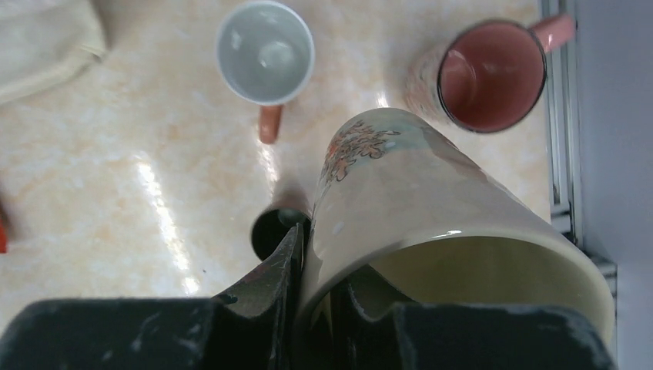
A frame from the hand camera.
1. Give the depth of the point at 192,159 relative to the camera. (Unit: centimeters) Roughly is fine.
It's roughly 39 cm from the lens.
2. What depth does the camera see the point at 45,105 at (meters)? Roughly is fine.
Roughly 0.38 m.
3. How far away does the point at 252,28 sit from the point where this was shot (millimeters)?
The point at 252,28 sits about 299 mm away.
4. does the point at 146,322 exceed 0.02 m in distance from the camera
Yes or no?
Yes
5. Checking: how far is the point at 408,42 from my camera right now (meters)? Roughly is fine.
The depth is 0.36 m.
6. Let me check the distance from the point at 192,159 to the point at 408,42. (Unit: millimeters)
Approximately 281 mm.
